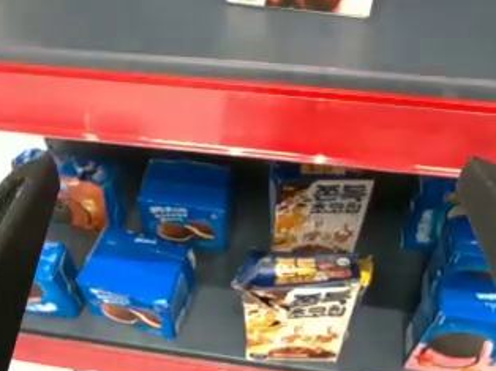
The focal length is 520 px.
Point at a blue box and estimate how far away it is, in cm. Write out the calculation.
Location: (184, 201)
Edge pixels: (139, 200), (229, 207)
Size in the image = √((229 − 139)² + (207 − 200)²) = 90 px
True size ≈ 10.3 cm
Depth = focal length × true size ÷ size in the image = 520 × 10.3 ÷ 90 = 59.5 cm
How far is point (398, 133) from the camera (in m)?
0.23
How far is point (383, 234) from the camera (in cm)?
62.9
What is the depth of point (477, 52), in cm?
24.5
